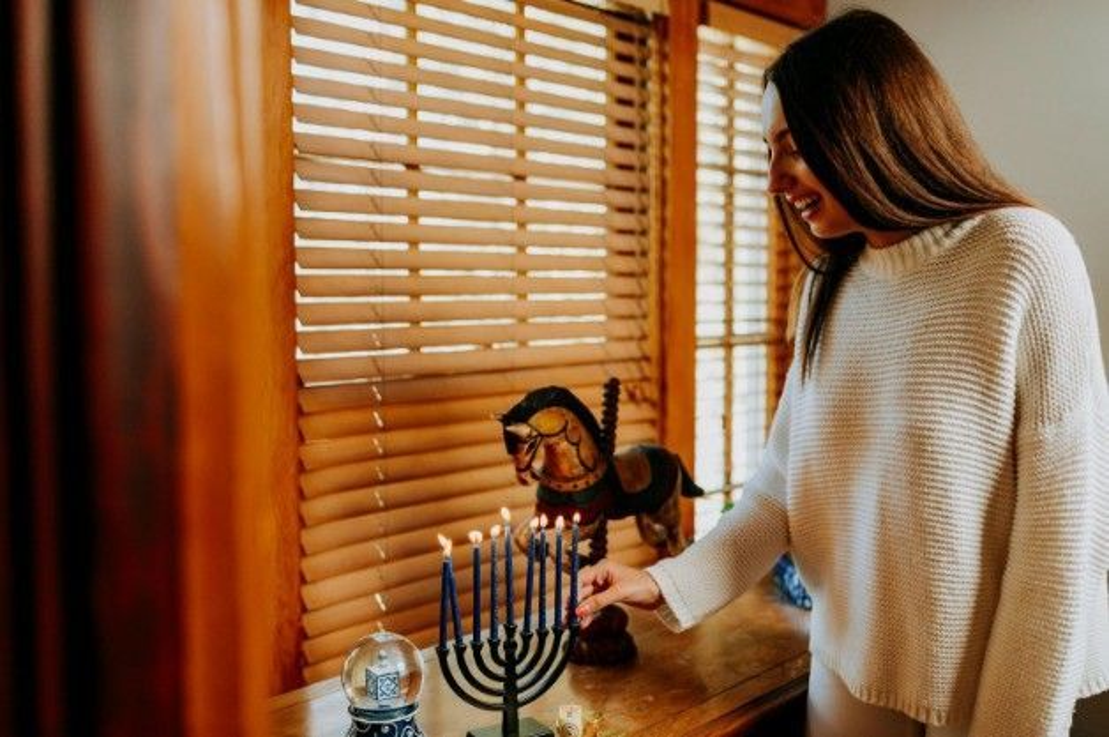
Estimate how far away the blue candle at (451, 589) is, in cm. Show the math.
Edge pixels: (443, 534), (454, 642)
Real size ≈ 13.6 cm
Size in the image = √((454 − 443)² + (642 − 534)²) = 109 px
Focal length ≈ 910 px
Depth = focal length × real size / size in the image = 910 × 13.6 / 109 = 113.5 cm
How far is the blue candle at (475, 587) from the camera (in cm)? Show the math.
Edge pixels: (475, 530), (475, 644)
Real size ≈ 14.6 cm
Size in the image = 644 − 530 = 114 px
Depth = focal length × real size / size in the image = 910 × 14.6 / 114 = 116.5 cm
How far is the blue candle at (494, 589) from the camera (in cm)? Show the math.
Edge pixels: (495, 524), (493, 640)
Real size ≈ 15.1 cm
Size in the image = √((495 − 493)² + (640 − 524)²) = 116 px
Depth = focal length × real size / size in the image = 910 × 15.1 / 116 = 118.5 cm
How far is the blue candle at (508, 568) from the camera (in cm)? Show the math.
Edge pixels: (505, 507), (512, 628)
Real size ≈ 15.7 cm
Size in the image = √((512 − 505)² + (628 − 507)²) = 121 px
Depth = focal length × real size / size in the image = 910 × 15.7 / 121 = 118.1 cm
